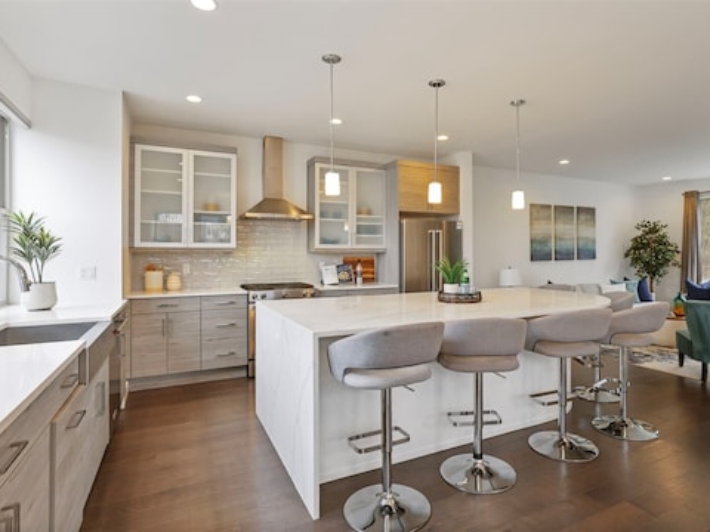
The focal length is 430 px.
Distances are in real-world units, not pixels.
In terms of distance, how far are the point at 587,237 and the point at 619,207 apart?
1.09 meters

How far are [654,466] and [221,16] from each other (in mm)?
3710

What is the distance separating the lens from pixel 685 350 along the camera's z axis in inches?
166

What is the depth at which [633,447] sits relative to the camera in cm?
268

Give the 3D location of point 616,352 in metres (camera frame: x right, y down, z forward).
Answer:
(3.35, 1.11, 5.25)

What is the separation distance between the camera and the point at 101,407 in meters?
2.60

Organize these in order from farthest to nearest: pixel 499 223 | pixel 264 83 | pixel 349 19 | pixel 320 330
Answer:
pixel 499 223 > pixel 264 83 > pixel 349 19 > pixel 320 330

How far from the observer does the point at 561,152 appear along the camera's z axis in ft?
18.8

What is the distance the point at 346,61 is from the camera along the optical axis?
313 cm

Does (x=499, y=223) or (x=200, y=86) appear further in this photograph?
(x=499, y=223)

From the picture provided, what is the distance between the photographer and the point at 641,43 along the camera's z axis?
270 cm

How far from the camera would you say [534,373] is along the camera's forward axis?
3145 mm

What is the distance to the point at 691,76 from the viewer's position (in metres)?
3.15

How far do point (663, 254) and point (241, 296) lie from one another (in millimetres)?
7369

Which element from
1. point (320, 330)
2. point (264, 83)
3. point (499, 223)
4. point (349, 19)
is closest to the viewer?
point (320, 330)

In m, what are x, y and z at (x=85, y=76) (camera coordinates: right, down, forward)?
(-2.05, -1.46, 3.57)

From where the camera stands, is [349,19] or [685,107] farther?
[685,107]

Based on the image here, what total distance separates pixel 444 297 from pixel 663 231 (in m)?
7.18

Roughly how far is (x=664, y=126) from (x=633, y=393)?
9.55 feet

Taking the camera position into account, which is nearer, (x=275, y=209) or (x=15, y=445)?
(x=15, y=445)

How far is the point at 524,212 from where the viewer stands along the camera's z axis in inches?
282

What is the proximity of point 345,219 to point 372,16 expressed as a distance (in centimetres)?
302

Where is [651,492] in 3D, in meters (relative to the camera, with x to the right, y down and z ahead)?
(1.58, 1.21, 2.17)
